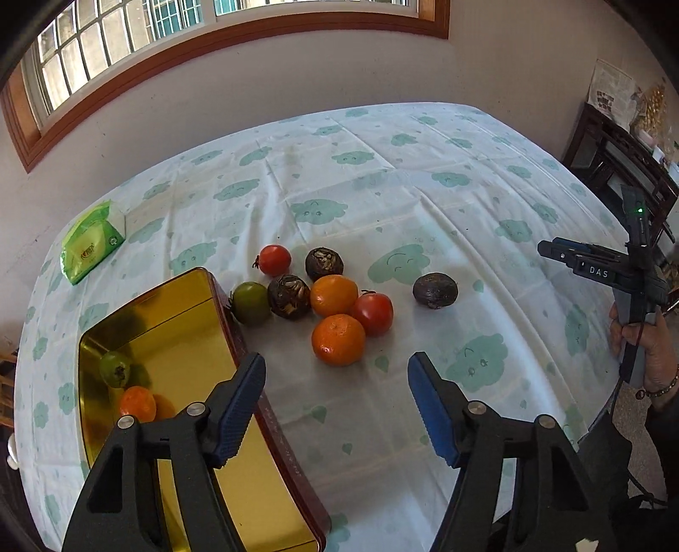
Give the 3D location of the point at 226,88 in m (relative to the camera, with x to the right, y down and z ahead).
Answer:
(-0.315, -0.566, 0.530)

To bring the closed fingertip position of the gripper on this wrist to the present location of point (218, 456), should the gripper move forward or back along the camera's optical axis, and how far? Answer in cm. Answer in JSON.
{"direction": "back", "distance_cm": 7.3}

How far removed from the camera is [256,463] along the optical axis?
0.159 metres

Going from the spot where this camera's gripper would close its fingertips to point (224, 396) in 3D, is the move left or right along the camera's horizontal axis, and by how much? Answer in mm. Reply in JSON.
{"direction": "left", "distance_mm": 39}

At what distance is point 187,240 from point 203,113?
0.555m

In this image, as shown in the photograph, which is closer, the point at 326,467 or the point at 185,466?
the point at 185,466

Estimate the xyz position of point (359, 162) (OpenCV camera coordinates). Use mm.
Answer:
(33, -193, 367)

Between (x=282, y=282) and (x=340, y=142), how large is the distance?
32.6cm

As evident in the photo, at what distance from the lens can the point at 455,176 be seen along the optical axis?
1.132 ft

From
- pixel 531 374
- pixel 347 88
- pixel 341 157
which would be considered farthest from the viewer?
pixel 347 88

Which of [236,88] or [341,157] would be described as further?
[236,88]

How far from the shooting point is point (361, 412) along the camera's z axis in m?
0.180

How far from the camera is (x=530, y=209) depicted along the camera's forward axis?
30.5 centimetres

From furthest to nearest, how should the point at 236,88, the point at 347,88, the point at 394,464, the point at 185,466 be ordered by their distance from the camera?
the point at 347,88, the point at 236,88, the point at 394,464, the point at 185,466

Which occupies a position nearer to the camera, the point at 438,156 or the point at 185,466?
the point at 185,466

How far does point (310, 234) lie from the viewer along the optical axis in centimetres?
28.3

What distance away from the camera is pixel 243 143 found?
0.442 meters

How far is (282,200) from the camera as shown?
0.317 m

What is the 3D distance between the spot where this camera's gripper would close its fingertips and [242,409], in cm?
5.9

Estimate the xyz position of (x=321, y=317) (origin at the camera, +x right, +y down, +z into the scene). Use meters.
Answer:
(-0.014, 0.025, 0.225)

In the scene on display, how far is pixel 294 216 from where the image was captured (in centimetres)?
30.1

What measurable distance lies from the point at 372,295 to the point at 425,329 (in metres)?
0.057

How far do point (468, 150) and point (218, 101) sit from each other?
667mm

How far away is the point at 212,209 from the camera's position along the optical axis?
32.4cm

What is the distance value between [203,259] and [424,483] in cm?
30.8

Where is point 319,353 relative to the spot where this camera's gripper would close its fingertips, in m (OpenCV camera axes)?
(-0.013, 0.011, 0.054)
